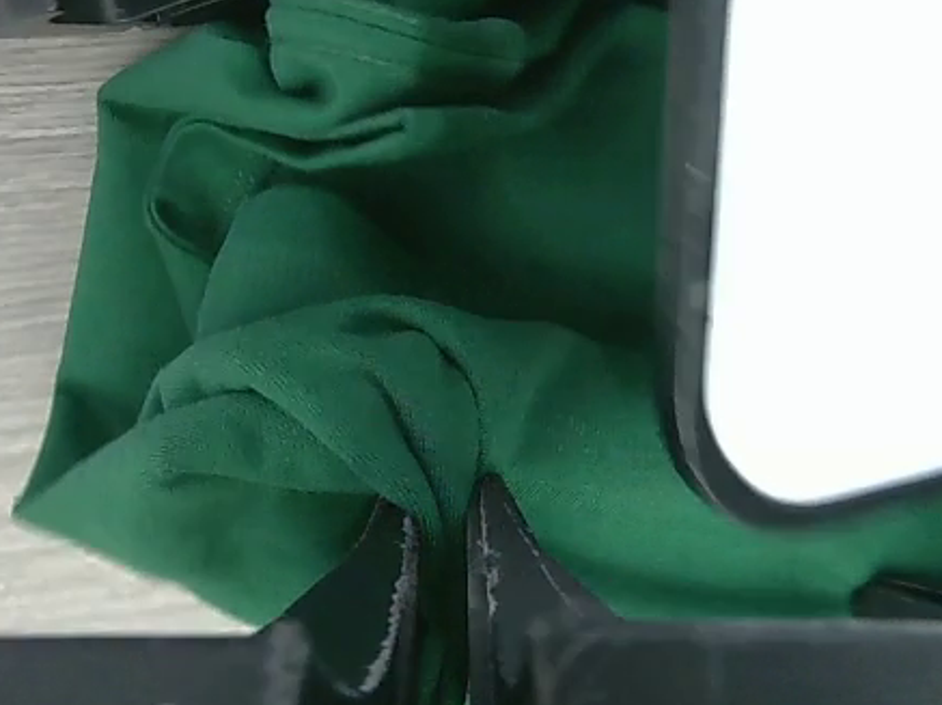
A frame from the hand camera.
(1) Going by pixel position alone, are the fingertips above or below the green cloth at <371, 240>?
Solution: below
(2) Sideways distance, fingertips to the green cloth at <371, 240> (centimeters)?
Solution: left 1.7 centimeters
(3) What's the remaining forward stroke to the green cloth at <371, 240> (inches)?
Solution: ~2.1 inches
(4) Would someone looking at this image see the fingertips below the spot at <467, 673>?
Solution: no
